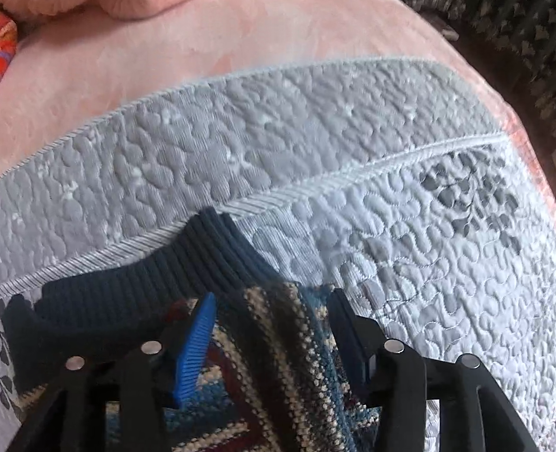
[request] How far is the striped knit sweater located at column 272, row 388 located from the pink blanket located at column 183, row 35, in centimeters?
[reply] The distance is about 41 centimeters.
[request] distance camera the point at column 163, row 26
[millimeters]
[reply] The depth is 295 millimeters.
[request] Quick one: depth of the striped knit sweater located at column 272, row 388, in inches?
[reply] That's 6 inches.
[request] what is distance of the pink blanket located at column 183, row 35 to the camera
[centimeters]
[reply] Maybe 29 centimeters.
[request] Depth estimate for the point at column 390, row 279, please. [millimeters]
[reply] Around 205 millimeters.
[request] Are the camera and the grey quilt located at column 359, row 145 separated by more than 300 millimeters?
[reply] nope
